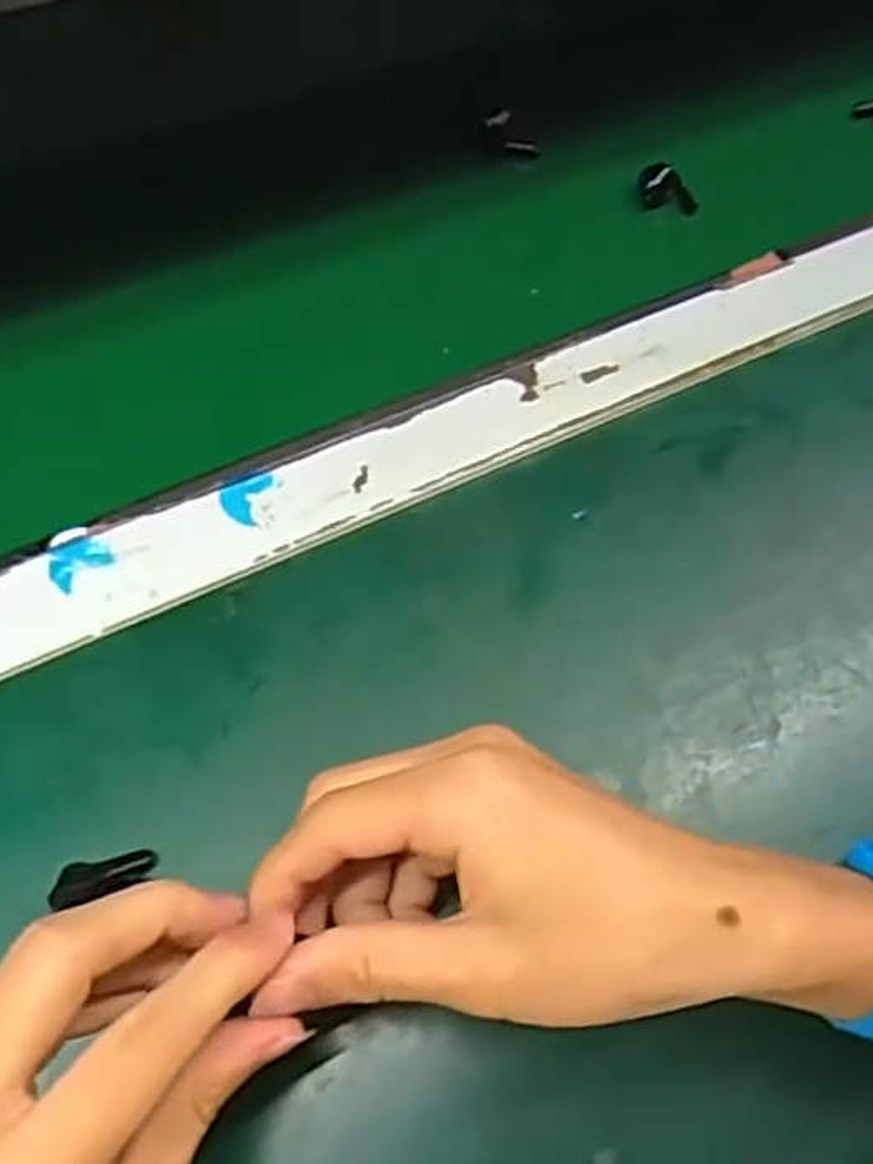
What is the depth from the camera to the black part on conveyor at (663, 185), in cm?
48.2
